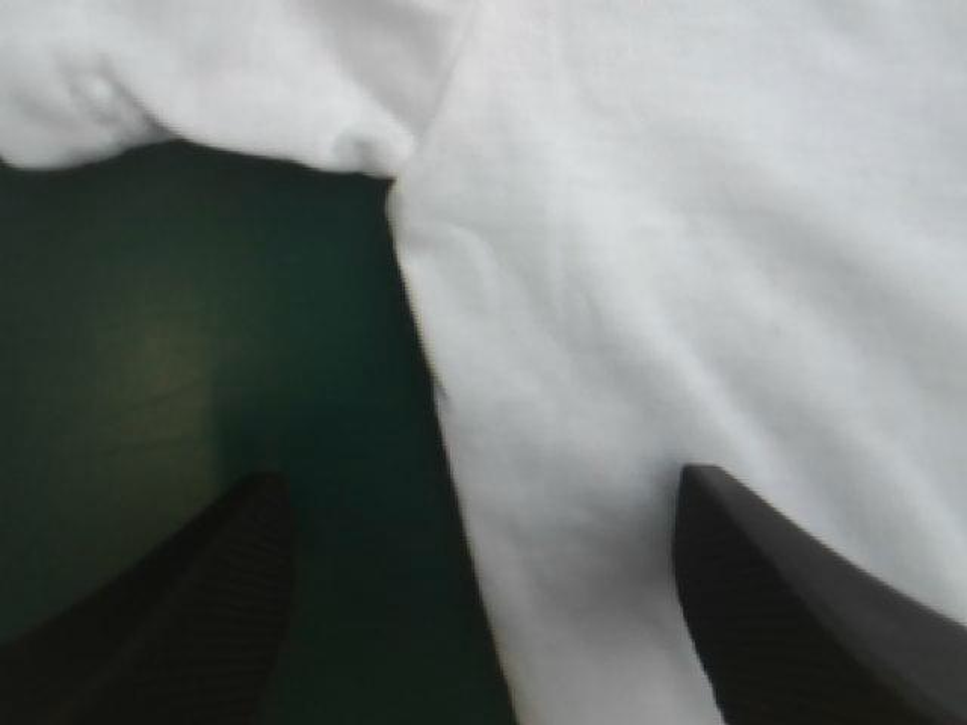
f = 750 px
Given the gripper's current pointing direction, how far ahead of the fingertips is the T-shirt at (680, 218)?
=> 0.016 m
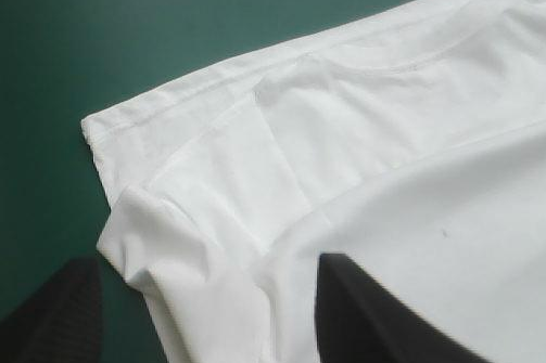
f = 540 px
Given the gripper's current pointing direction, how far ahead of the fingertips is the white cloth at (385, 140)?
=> 0.282 m
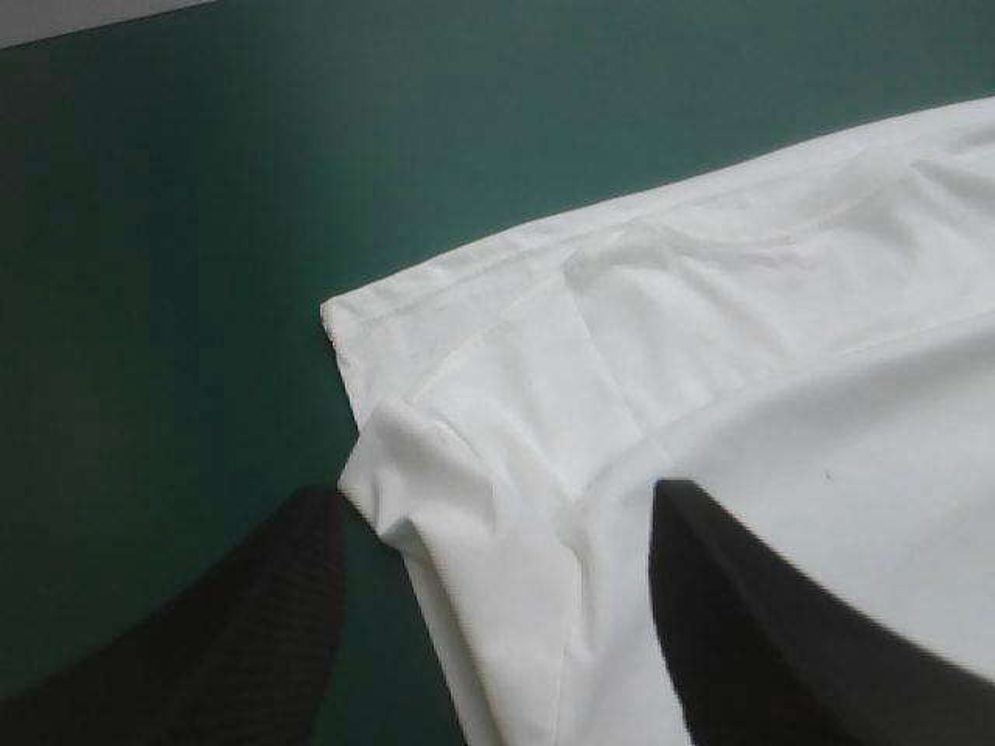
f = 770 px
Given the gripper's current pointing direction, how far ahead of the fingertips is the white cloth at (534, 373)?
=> 0.274 m
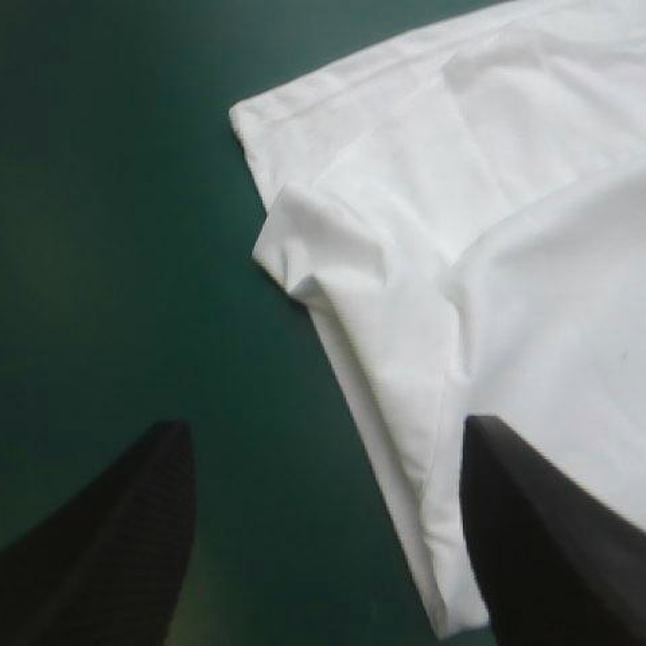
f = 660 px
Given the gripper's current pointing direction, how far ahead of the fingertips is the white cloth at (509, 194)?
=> 0.284 m
